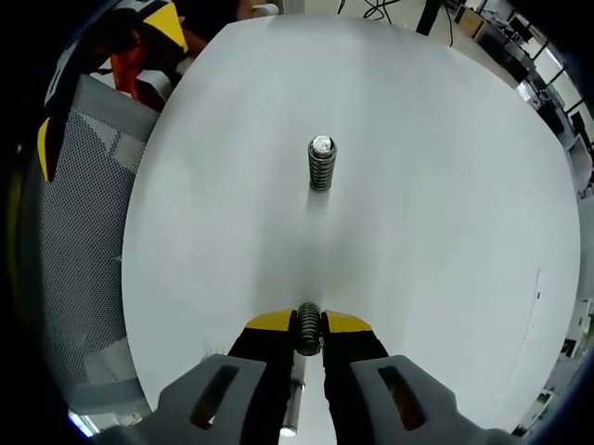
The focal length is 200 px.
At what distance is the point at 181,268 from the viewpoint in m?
0.145

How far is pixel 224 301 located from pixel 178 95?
263mm

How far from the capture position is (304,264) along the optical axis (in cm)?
14.1

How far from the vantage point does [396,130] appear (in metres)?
0.155

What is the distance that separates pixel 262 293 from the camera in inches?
5.50

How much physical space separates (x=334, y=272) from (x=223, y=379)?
0.107m

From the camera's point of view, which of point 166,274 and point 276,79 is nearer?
point 166,274

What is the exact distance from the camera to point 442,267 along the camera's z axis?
0.135 meters

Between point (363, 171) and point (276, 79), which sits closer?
point (363, 171)

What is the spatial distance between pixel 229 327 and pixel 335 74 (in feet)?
0.884

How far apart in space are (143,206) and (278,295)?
0.556ft

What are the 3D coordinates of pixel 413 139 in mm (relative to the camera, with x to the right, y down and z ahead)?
(103, -83, 153)

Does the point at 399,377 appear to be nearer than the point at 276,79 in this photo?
Yes

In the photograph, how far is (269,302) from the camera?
0.454ft

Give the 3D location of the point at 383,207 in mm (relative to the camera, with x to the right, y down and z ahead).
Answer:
(62, -15, 145)

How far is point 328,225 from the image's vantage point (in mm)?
145

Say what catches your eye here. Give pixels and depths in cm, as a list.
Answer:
- spring (308,329): 9.3 cm

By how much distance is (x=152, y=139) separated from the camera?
0.556 ft
